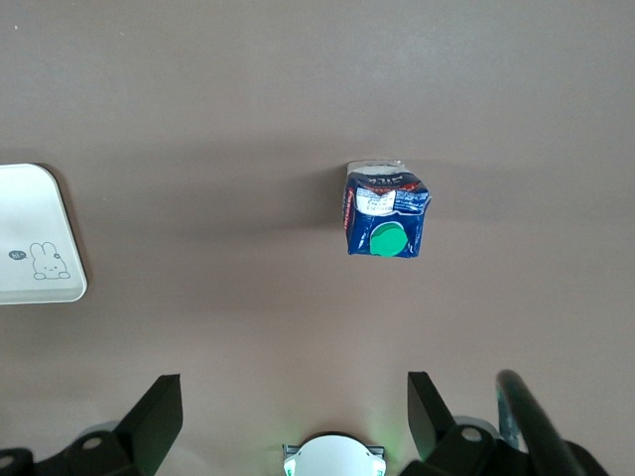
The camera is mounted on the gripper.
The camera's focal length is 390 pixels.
### Relative to the gripper, how far over to the left or right is the milk at (386,221) (metres)? Count left as positive.
-0.071

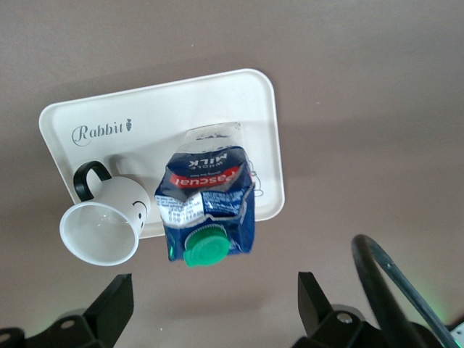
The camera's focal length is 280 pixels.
### Relative to the gripper, how far over to the left or right is the milk at (207,210) (metres)? Positive means left.
0.007

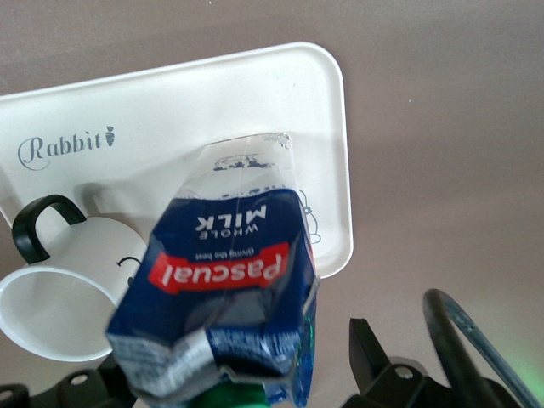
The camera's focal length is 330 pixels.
### Relative to the gripper, how far over to the left or right is the milk at (229,289) (metres)? Positive means left.
0.004

